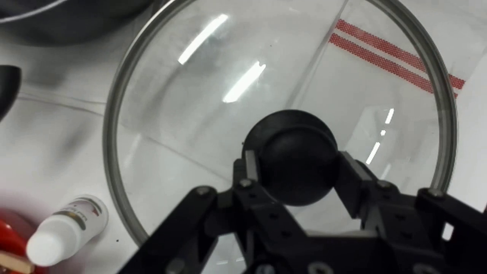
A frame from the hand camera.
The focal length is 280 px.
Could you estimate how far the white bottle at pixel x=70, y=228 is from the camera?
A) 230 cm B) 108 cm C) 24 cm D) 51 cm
C) 24 cm
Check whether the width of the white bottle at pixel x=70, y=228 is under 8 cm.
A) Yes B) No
A) Yes
